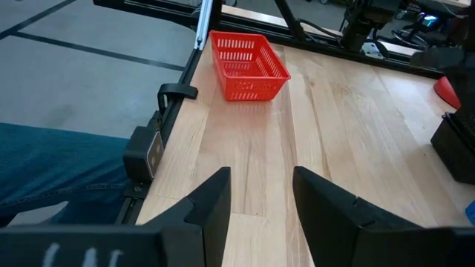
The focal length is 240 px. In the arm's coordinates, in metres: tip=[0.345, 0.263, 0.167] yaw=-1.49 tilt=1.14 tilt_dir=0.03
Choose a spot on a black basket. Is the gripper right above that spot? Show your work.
Black basket: pixel (453, 139)
Spot straight below the gripper: below the image
Error right in the image: about 0.346 m
Error up in the image: about 0.198 m
Image right, in the arm's axes = (cos(yaw), sin(yaw)) = (cos(-1.49), sin(-1.49)) = (0.081, -0.997)
Image up, in the arm's axes = (-sin(yaw), cos(yaw)) = (0.997, 0.081)
Move = error right * image right + error up * image up = 0.346 * (0.081, -0.997) + 0.198 * (0.997, 0.081) = (0.225, -0.329) m
Target = tip + move = (0.345, 0.263) + (0.225, -0.329) = (0.570, -0.066) m
Length of the move = sqrt(0.225^2 + (-0.329)^2) = 0.399 m
Lined up (within 0.02 m)? 0.399 >= 0.02, so no
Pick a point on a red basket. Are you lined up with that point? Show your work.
Red basket: pixel (251, 70)
Spot straight below the gripper: below the image
Error right in the image: about 0.031 m
Error up in the image: about 0.369 m
Image right, in the arm's axes = (cos(yaw), sin(yaw)) = (cos(-1.49), sin(-1.49)) = (0.081, -0.997)
Image up, in the arm's axes = (-sin(yaw), cos(yaw)) = (0.997, 0.081)
Move = error right * image right + error up * image up = 0.031 * (0.081, -0.997) + 0.369 * (0.997, 0.081) = (0.370, -0.001) m
Target = tip + move = (0.345, 0.263) + (0.370, -0.001) = (0.715, 0.262) m
Length of the move = sqrt(0.370^2 + (-0.001)^2) = 0.370 m
Lined up (within 0.02 m)? 0.370 >= 0.02, so no
